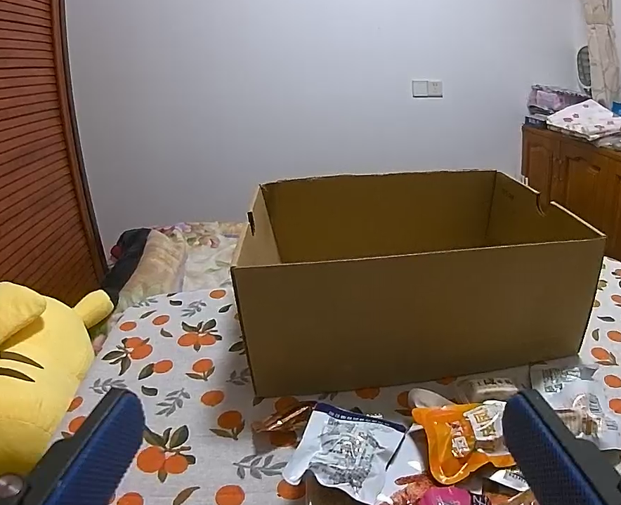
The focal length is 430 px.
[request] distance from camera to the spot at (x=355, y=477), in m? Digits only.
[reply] 0.224
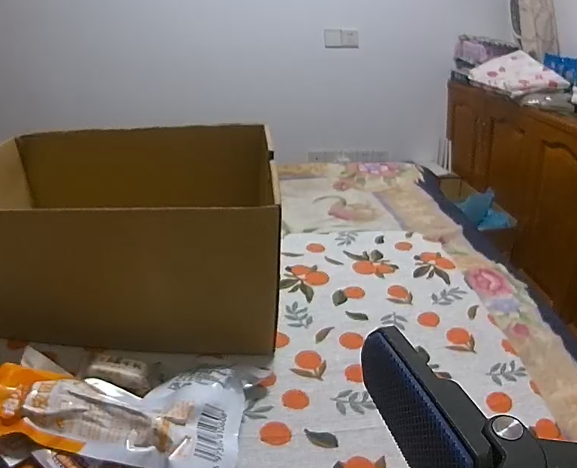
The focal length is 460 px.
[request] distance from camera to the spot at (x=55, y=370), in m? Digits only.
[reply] 0.284
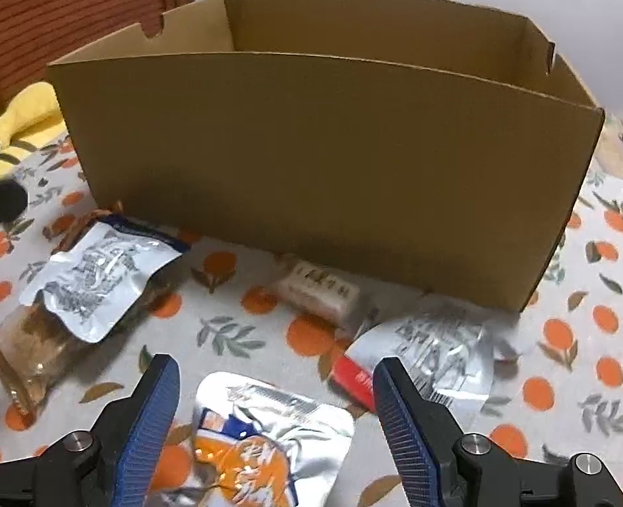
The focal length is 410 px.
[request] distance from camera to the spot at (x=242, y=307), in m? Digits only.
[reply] 0.213
